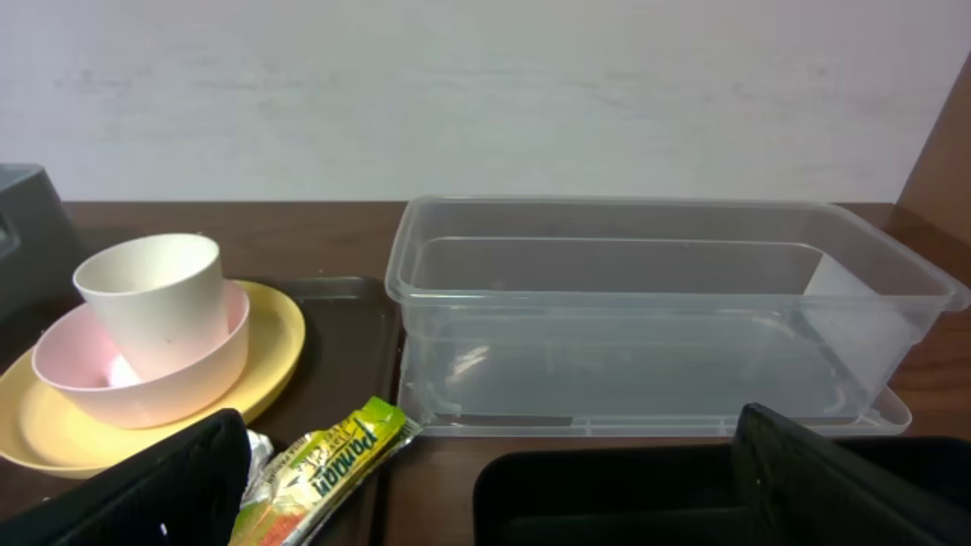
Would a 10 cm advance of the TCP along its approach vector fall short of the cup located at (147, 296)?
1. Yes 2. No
1
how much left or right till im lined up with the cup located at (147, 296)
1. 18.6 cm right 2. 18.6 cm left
2
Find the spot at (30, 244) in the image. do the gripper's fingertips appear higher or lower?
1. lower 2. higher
1
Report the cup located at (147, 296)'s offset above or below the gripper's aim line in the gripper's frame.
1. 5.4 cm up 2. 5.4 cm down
2
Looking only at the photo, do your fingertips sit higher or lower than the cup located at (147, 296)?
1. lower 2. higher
1
